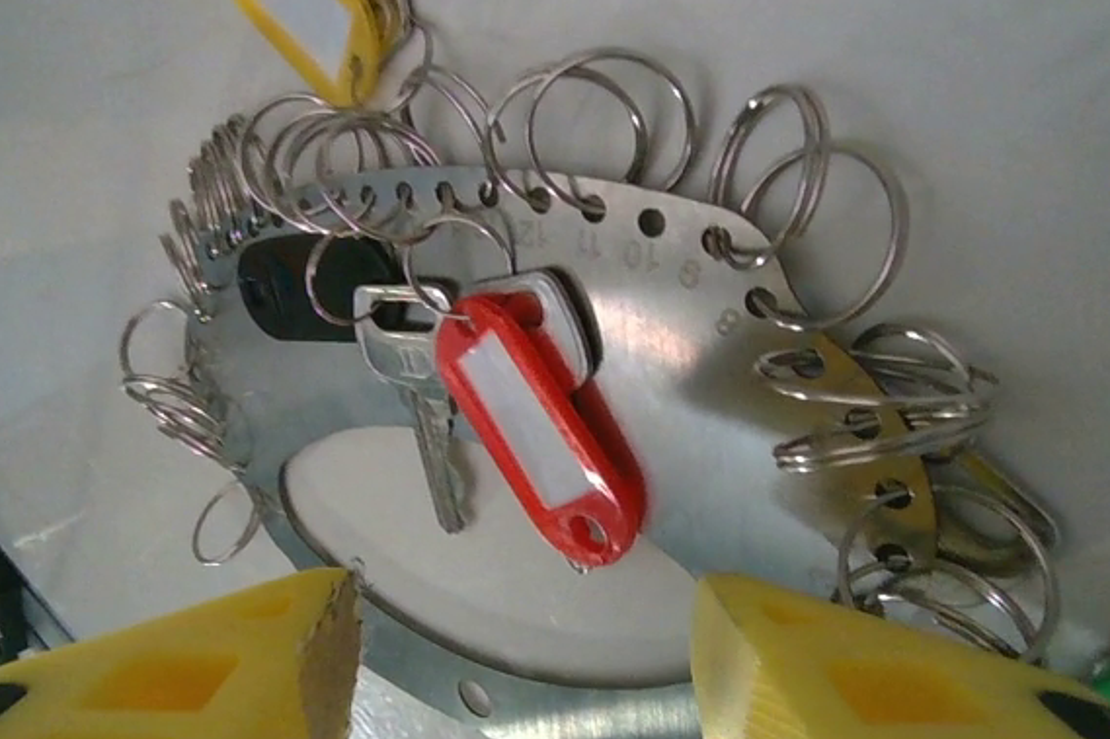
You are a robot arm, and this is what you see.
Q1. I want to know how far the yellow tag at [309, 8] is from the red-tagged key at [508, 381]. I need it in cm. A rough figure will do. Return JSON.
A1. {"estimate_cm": 8}

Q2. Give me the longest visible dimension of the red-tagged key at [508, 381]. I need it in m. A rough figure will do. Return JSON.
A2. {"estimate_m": 0.05}

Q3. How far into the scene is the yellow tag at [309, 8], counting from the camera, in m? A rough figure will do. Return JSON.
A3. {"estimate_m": 0.14}

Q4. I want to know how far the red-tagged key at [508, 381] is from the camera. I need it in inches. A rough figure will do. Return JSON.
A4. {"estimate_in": 5}

